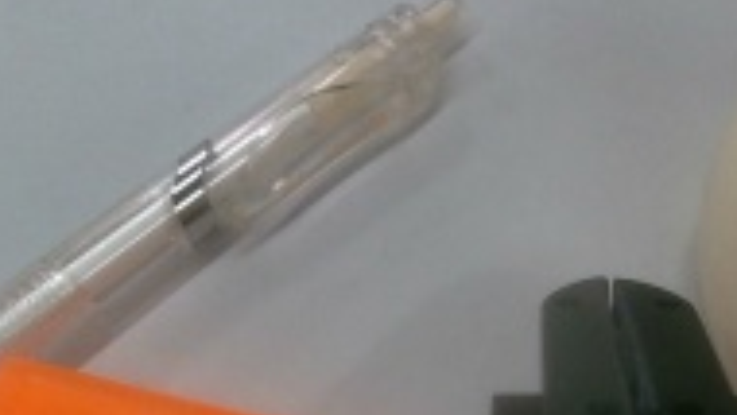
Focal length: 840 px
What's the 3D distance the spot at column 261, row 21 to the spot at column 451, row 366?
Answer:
around 7.9 cm
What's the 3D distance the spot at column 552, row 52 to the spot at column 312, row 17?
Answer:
around 4.6 cm
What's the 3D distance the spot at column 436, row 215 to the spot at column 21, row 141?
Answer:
around 6.9 cm
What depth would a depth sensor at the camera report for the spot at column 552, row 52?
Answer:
around 16.2 cm
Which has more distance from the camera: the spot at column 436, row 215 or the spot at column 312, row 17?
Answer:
the spot at column 312, row 17
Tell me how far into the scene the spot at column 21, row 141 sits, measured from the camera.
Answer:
around 15.2 cm
